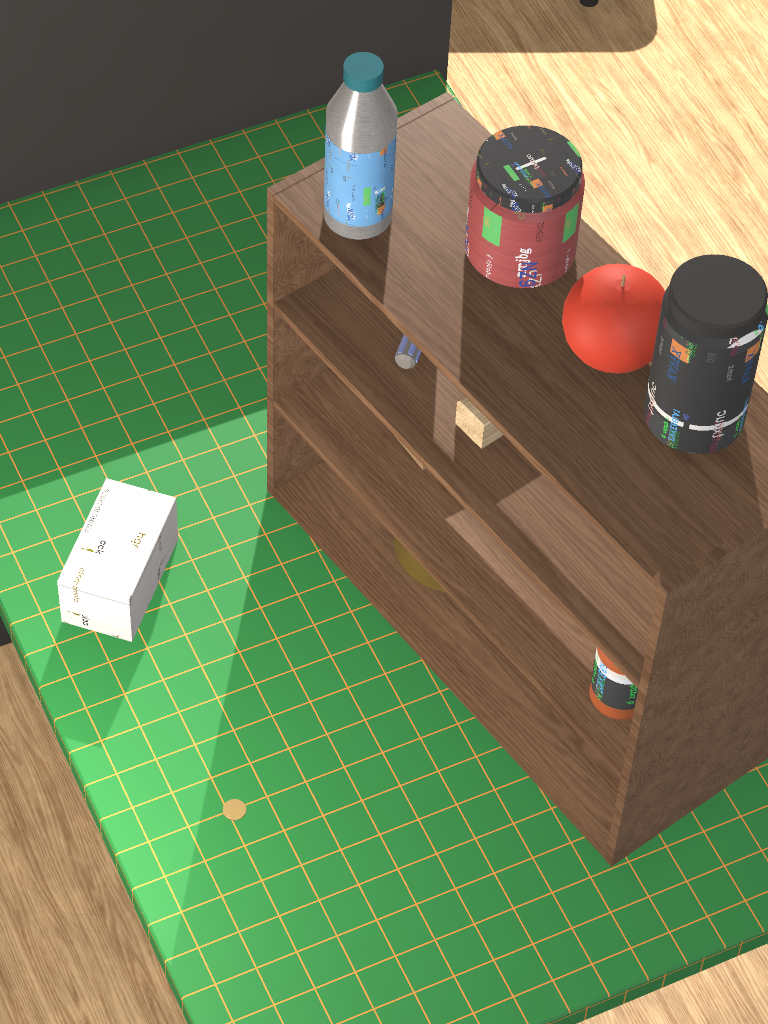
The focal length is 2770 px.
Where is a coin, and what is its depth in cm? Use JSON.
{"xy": [234, 809], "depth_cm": 233.8}
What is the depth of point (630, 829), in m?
2.29
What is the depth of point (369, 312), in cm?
231.4
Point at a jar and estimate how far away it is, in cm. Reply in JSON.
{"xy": [524, 206], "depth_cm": 208.4}
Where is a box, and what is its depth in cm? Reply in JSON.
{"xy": [118, 559], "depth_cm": 241.0}
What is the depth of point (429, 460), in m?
2.22
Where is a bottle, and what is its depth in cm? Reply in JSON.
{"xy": [360, 151], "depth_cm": 210.5}
